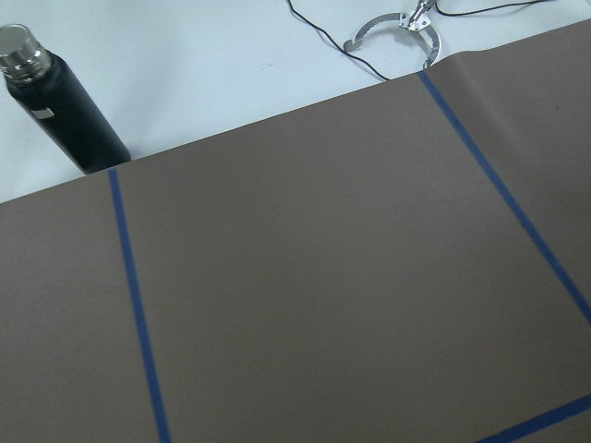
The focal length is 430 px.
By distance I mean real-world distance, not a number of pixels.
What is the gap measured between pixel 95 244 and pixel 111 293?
6.2 cm

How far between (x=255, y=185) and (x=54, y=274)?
227 millimetres

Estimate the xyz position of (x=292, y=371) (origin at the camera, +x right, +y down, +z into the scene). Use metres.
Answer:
(-0.003, 0.133, 0.387)

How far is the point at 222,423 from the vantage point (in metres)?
0.371

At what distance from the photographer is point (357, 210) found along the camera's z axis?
0.456 metres

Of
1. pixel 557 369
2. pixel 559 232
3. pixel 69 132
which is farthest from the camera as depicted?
pixel 69 132

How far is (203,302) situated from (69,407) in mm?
148

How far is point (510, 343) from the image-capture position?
38.7 cm

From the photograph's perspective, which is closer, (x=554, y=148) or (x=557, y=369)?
(x=557, y=369)

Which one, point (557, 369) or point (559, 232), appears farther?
point (559, 232)

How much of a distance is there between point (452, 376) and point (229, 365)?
199 millimetres

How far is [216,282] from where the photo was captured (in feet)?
1.406

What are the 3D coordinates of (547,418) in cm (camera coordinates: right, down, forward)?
(21.1, 16.4, 35.9)

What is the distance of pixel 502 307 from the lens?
40.2cm

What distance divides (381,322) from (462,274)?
0.094 m

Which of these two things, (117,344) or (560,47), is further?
(560,47)

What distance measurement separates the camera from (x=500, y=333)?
39.2 centimetres

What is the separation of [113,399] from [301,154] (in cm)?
31.1

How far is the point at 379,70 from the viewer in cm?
68.5

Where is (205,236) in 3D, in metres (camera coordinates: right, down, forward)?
(-0.095, 0.013, 0.452)

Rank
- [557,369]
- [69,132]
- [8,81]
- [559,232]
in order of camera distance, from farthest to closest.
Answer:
[69,132] → [8,81] → [559,232] → [557,369]

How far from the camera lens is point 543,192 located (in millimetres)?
453

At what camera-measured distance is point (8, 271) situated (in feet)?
1.463
